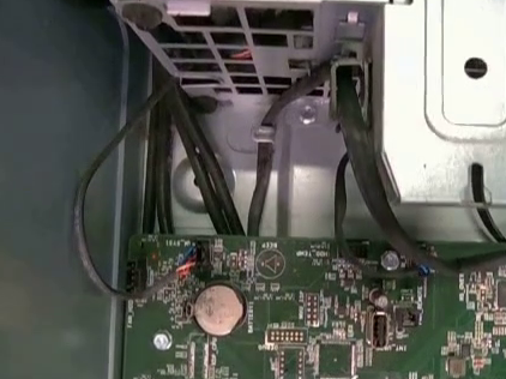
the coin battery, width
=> About 2.1 cm across.
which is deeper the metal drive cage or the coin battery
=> I'd go with the coin battery.
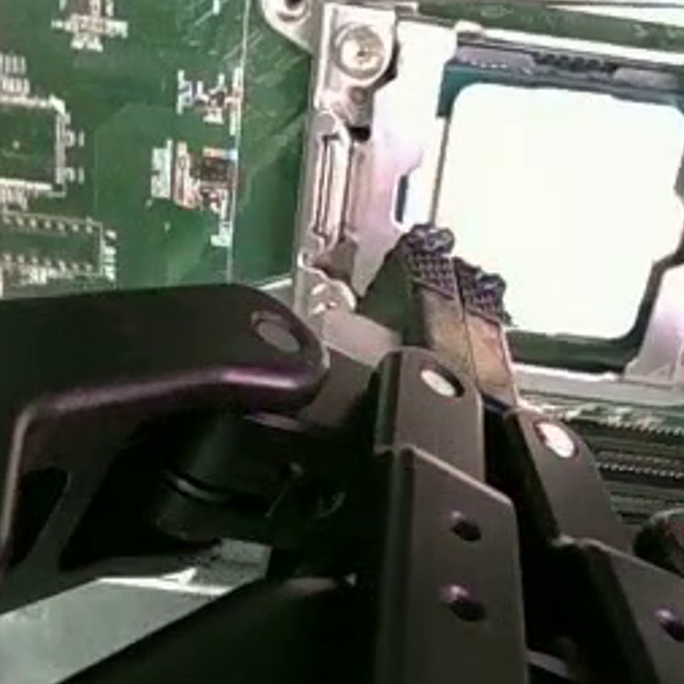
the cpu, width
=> About 4.1 cm across.
